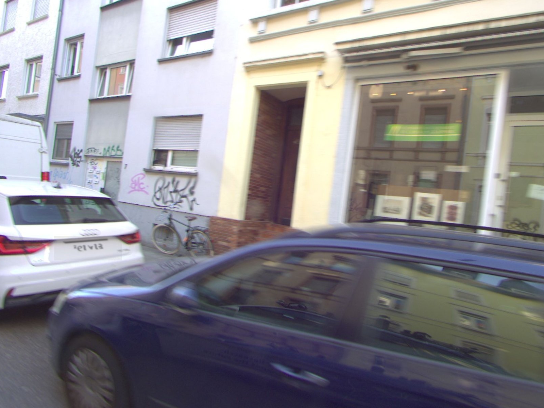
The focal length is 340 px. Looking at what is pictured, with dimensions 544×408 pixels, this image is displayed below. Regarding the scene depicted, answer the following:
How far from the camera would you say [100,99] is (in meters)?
10.4

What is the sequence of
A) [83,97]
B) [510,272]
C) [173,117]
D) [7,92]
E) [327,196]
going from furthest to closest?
[7,92], [83,97], [173,117], [327,196], [510,272]

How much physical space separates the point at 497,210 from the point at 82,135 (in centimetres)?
1094

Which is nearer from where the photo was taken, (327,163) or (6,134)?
(327,163)

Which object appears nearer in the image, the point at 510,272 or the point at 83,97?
the point at 510,272

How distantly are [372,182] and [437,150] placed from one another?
2518mm

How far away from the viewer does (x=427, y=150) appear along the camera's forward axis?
32.6 feet

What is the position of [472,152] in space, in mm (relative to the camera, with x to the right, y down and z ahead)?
(5479, -1366, 8870)

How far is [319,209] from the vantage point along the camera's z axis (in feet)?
19.2

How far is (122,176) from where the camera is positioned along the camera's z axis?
919cm

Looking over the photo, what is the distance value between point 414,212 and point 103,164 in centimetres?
860

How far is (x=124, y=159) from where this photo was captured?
921cm

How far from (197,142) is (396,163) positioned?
244 inches

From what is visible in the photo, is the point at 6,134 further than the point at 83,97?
No

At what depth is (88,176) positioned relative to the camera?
34.3 feet

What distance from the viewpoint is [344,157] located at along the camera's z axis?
5663mm

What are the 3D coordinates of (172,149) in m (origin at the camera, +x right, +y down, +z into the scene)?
(-2.40, -1.27, 8.33)

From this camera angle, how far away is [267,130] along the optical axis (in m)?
7.34

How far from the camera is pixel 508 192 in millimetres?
4979

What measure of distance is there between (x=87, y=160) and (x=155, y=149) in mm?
3176

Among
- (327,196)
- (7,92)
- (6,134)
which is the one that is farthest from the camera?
(7,92)

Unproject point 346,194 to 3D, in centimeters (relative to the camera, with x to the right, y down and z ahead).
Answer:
(128, -15, 565)

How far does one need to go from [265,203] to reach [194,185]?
1.63 metres
